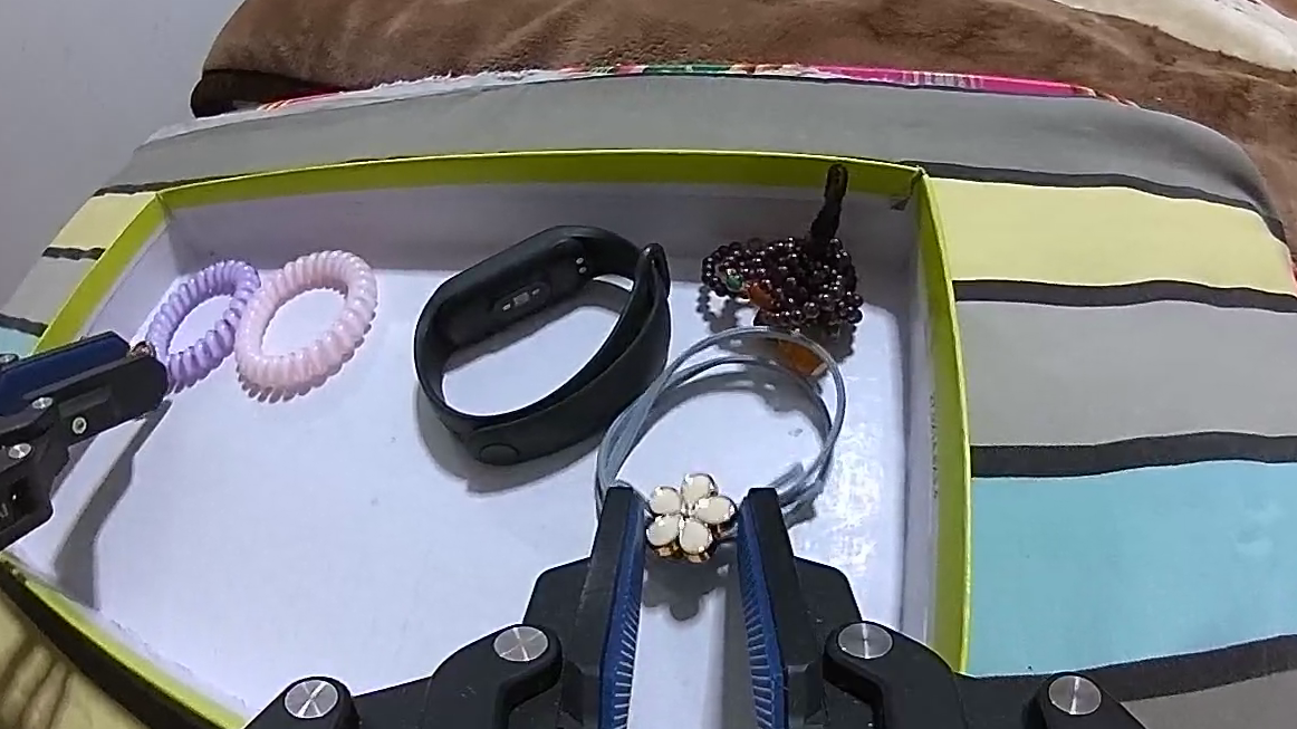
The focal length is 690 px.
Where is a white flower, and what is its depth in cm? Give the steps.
Location: (692, 514)
Edge pixels: (687, 559), (695, 473)
Size in the image = √((695 − 687)² + (559 − 473)²) = 86 px
Physical size ≈ 1.6 cm
Distance = focal length × physical size ÷ size in the image = 690 × 1.6 ÷ 86 = 12.8 cm
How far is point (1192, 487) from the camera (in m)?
0.12
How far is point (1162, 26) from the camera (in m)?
0.40
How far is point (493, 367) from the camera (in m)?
0.17
